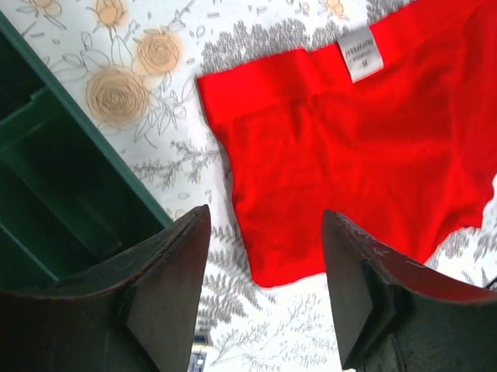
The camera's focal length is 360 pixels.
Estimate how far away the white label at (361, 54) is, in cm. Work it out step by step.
Actual span ≈ 3.6 cm
Endpoints: (352, 32), (369, 74)
Span in pixels = sqrt((369 - 352)^2 + (74 - 32)^2) = 45 px
Depth = focal length * actual span / span in pixels = 360 * 3.6 / 45 = 28.8 cm
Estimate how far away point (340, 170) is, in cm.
29.5
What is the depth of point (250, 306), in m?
0.294
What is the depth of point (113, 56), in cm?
23.9
